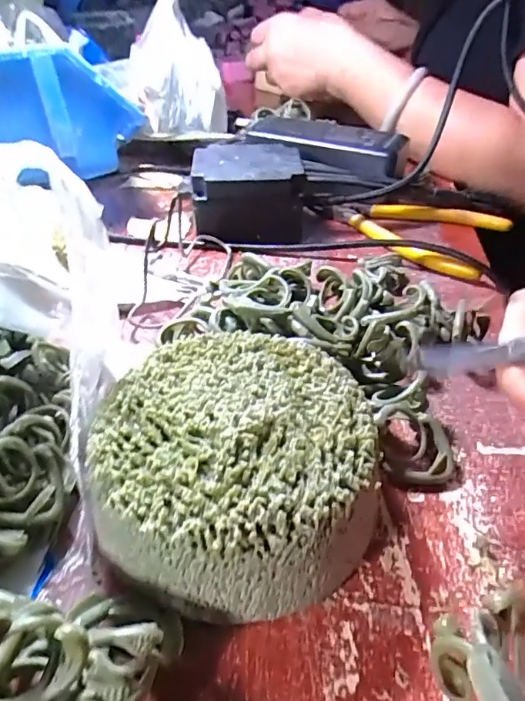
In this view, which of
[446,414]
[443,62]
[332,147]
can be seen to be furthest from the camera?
[443,62]

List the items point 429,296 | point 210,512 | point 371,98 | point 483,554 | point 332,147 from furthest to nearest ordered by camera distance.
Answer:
point 371,98
point 332,147
point 429,296
point 483,554
point 210,512

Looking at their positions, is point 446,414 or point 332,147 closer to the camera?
point 446,414

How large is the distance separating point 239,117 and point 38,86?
0.285m

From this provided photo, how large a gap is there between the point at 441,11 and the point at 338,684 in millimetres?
663

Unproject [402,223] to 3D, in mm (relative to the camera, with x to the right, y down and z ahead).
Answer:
(112, -101, 399)

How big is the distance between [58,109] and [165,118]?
0.128 metres

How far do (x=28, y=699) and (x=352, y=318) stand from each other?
0.201 metres

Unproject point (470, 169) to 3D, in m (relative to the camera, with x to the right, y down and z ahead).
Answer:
(0.185, -0.161, 0.446)

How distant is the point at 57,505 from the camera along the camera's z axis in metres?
0.183

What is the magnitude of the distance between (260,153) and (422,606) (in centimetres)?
31.7

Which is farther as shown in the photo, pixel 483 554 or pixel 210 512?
pixel 483 554

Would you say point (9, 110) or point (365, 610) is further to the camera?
point (9, 110)

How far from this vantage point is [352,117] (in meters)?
0.530

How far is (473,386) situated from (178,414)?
156mm

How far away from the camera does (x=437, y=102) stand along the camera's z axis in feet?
1.469

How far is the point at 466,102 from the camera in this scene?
44.9 centimetres

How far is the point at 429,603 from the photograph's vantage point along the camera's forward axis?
0.170 meters

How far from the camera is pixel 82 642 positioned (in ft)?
0.422

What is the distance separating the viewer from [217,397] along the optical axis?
0.184 metres

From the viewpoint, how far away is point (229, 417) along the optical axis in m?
0.174

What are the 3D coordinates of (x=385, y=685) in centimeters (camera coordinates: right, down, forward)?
(3.7, 10.1, 15.1)

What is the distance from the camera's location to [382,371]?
0.247 m
